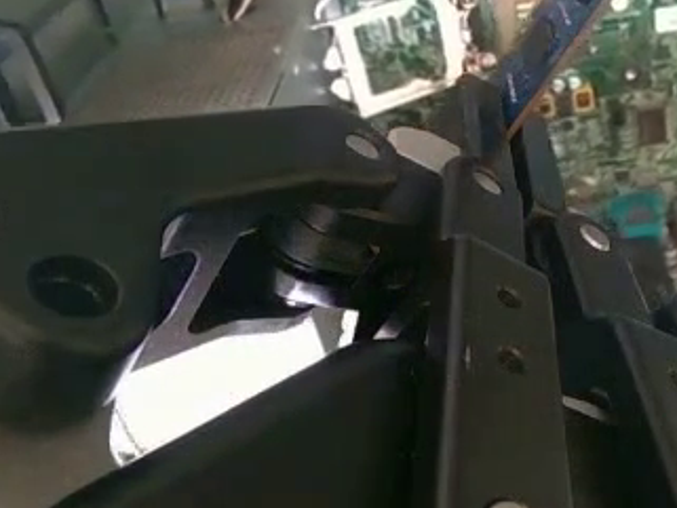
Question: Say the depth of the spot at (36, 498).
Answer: Approximately 6.9cm

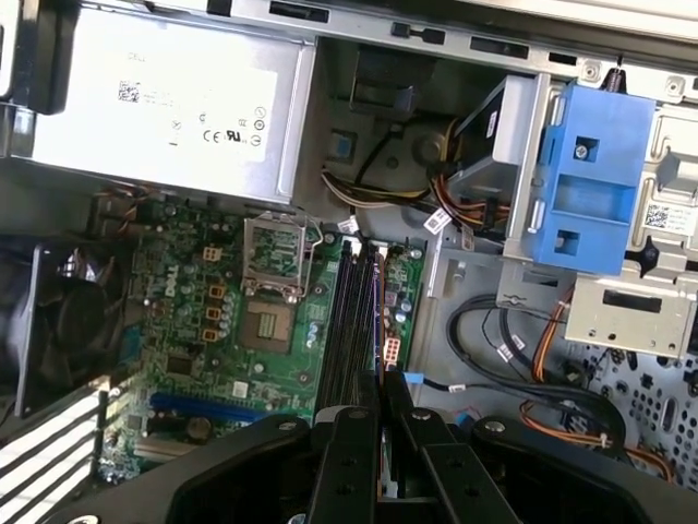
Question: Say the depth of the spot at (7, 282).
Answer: Approximately 21.6cm

